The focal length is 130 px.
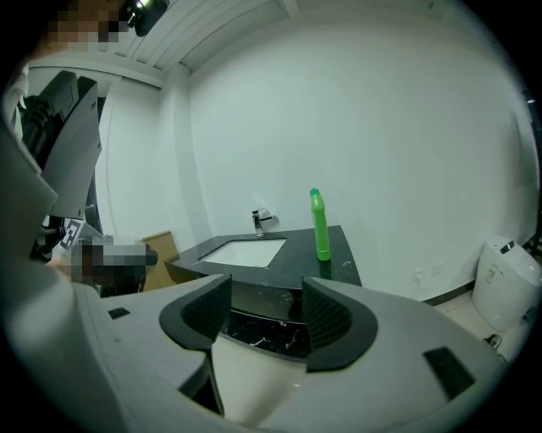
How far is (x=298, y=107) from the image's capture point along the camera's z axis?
62.6 centimetres

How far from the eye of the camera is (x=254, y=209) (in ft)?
2.902

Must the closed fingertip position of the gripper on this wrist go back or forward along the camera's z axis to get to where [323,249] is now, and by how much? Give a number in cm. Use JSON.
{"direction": "forward", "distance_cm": 26.9}

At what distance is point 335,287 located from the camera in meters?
0.071

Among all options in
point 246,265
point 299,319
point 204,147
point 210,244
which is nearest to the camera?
point 299,319

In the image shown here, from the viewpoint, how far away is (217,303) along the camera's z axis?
7.1 centimetres

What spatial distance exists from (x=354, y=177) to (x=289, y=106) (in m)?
0.572

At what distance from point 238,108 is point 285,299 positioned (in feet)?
3.758

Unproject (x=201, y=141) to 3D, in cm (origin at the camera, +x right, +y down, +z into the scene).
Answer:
(-58.1, -63.9, 94.9)

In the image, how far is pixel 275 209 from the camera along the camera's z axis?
824 millimetres

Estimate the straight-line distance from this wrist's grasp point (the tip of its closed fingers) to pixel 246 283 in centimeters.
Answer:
30.9

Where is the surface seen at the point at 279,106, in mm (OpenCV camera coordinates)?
(64, -685, 666)

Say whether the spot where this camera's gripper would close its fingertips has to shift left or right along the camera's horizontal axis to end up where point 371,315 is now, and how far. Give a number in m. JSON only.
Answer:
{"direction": "right", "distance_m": 0.052}

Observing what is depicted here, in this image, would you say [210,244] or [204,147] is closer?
[210,244]

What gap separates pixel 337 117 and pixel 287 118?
29.2 cm

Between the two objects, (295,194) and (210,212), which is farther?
(210,212)

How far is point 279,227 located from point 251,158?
0.499 metres

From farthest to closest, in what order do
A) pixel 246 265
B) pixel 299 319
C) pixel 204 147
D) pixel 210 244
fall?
pixel 204 147
pixel 210 244
pixel 246 265
pixel 299 319

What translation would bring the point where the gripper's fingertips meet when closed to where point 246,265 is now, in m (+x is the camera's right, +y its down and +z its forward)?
(-0.082, 0.149, 0.385)

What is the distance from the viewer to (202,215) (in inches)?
40.89

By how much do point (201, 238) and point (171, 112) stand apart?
1.190 meters

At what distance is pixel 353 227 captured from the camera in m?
0.653

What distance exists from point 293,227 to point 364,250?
1.521ft

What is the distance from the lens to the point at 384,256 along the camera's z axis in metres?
0.601

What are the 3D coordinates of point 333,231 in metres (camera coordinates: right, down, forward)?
(0.327, 0.083, 0.609)

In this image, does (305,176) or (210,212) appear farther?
(210,212)

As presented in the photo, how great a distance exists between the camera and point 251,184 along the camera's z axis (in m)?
0.852
